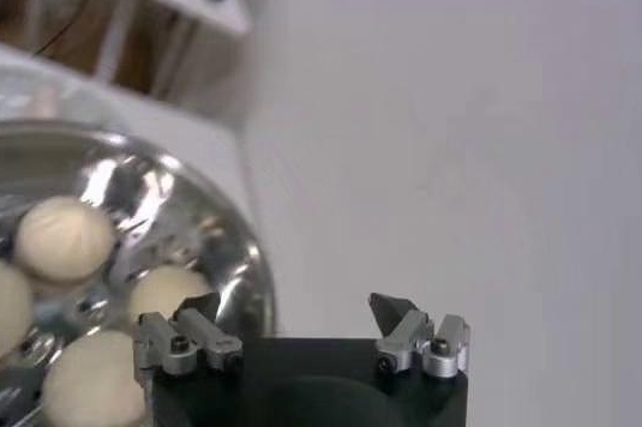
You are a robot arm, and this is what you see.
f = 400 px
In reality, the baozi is 7.6 cm wide.
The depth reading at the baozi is 33.6 cm.
